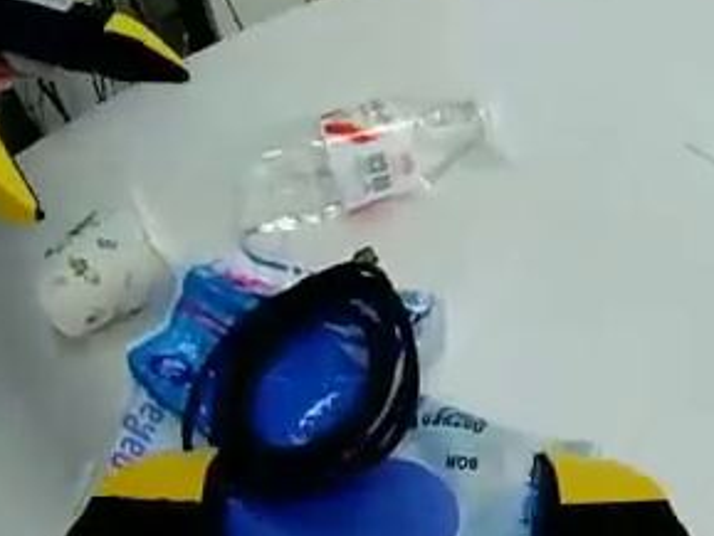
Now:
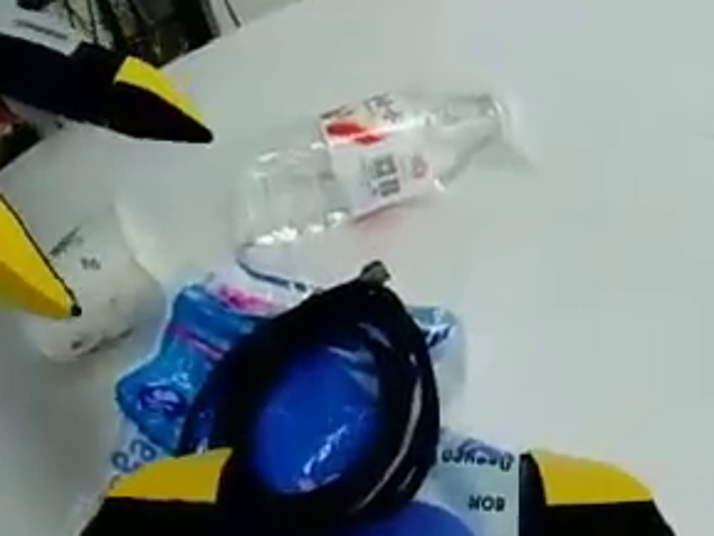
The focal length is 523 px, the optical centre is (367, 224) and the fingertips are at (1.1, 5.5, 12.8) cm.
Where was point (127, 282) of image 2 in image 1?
[141, 263]
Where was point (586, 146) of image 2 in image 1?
[564, 151]
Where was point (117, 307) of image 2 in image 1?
[131, 286]
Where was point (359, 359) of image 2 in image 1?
[351, 333]
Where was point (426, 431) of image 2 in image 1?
[406, 395]
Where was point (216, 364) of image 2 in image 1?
[220, 337]
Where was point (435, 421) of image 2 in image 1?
[415, 387]
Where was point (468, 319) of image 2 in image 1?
[448, 301]
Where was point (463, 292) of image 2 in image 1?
[448, 282]
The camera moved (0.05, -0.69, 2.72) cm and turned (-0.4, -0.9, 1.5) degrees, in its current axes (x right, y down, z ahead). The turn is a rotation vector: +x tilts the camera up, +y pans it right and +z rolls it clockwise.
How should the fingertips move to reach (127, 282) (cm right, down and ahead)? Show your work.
Same point in image 1: (141, 263)
Lens distortion: too large to triangulate
Depth by eye ≈ 22.9 cm
Right of the camera ≈ -11.4 cm
Down from the camera ≈ 2.8 cm
From the fingertips = (right, down, depth) − fingertips = (-11.4, 2.8, 22.9) − (1.1, 5.5, 12.8) = (-12.5, -2.7, 10.1) cm
Would closing now pinch that exact spot? no
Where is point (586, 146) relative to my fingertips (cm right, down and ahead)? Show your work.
Same point in image 1: (564, 151)
Lens distortion: too large to triangulate
Depth by eye ≈ 30.2 cm
Right of the camera ≈ 13.6 cm
Down from the camera ≈ -4.8 cm
From the fingertips = (right, down, depth) − fingertips = (13.6, -4.8, 30.2) − (1.1, 5.5, 12.8) = (12.5, -10.3, 17.4) cm
Would closing now pinch that exact spot? no
